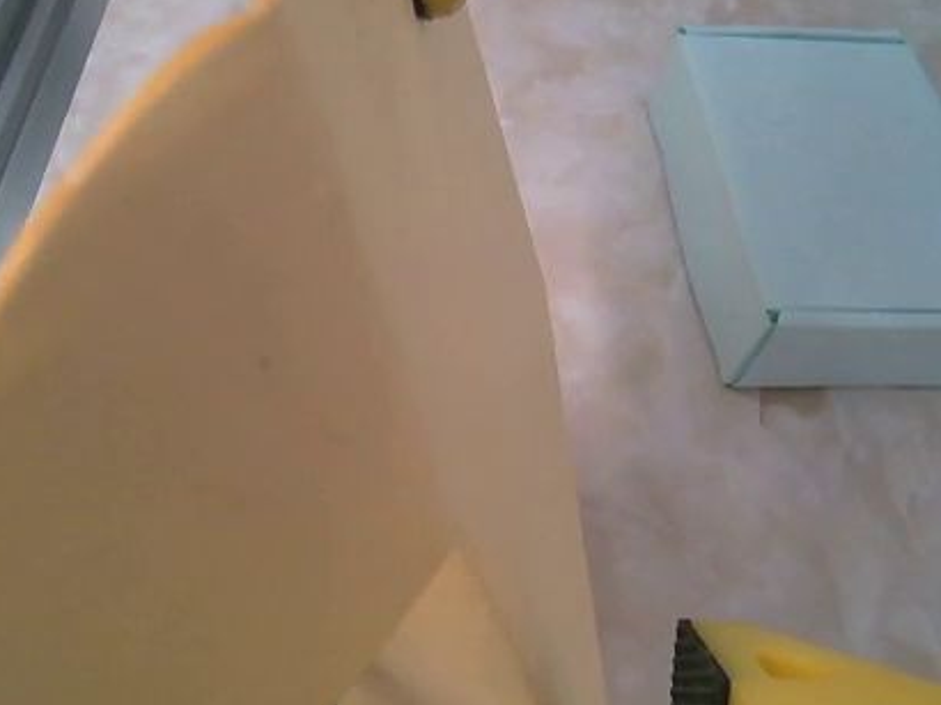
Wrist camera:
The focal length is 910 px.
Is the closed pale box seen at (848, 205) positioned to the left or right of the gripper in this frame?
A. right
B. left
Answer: A
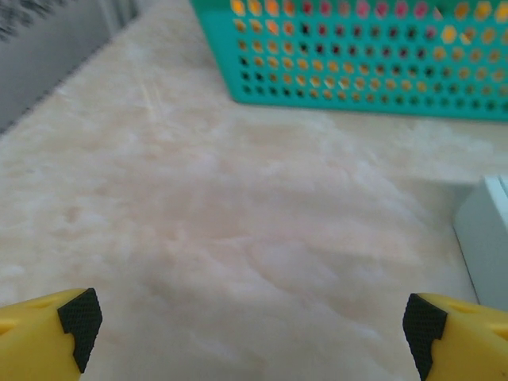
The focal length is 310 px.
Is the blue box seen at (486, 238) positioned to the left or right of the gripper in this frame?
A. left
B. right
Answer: B
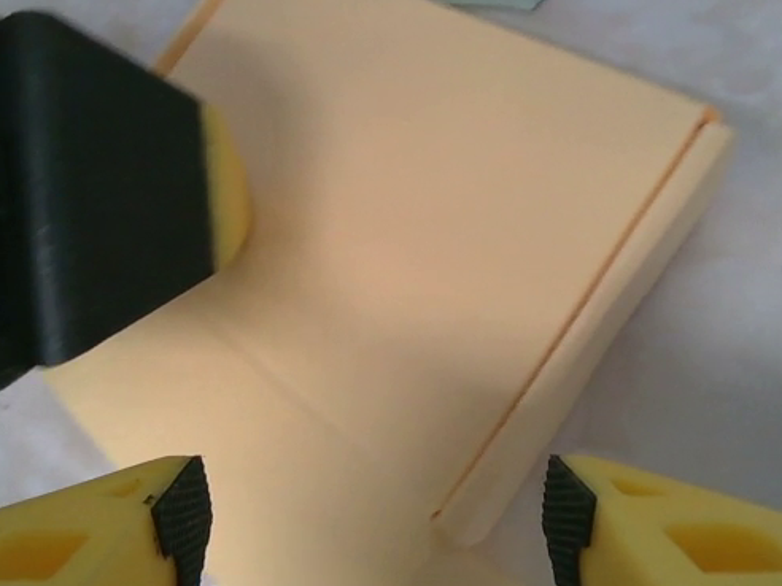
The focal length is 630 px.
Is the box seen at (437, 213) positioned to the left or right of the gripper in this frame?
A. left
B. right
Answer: B
